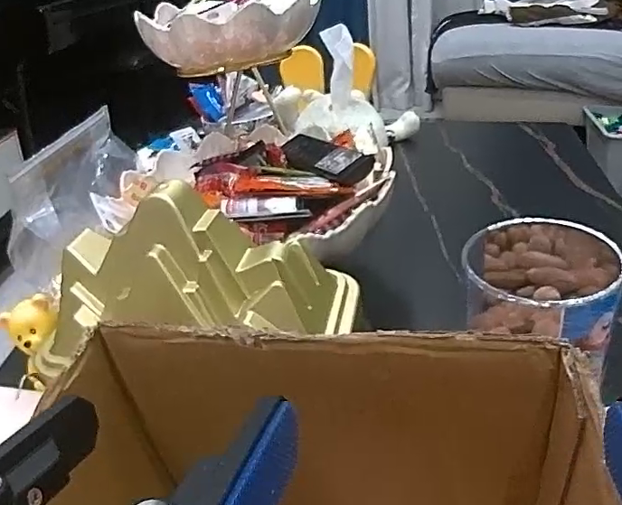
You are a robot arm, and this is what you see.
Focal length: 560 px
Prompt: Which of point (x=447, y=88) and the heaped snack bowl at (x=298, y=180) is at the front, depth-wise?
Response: Pretty sure it's the heaped snack bowl at (x=298, y=180).

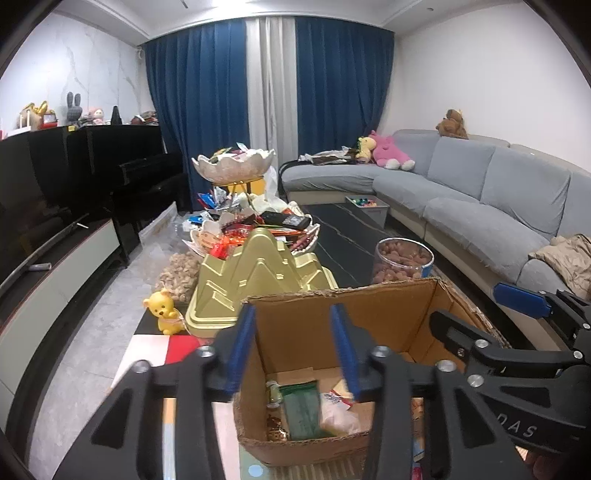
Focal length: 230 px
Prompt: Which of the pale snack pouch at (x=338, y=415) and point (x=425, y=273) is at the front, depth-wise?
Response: Pretty sure it's the pale snack pouch at (x=338, y=415).

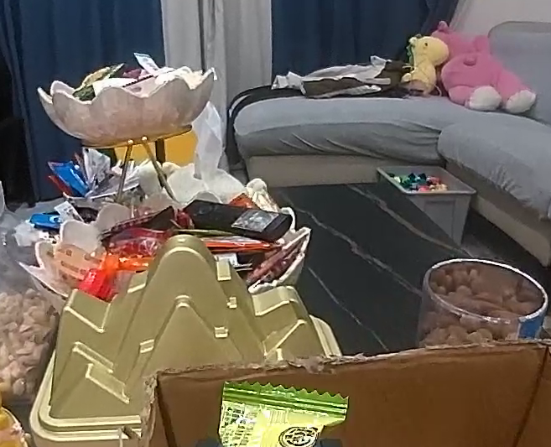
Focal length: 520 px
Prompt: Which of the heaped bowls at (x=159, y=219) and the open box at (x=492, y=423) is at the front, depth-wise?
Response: Pretty sure it's the open box.

